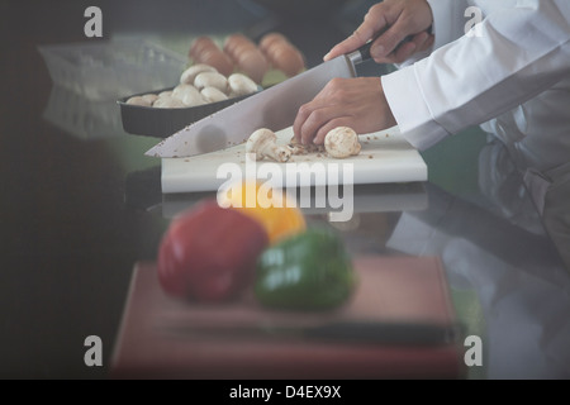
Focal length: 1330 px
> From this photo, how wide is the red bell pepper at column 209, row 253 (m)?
~0.083m
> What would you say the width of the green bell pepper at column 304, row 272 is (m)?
~0.084m
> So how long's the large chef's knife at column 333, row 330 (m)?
~0.251m
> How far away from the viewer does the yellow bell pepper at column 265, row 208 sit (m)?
~1.242m
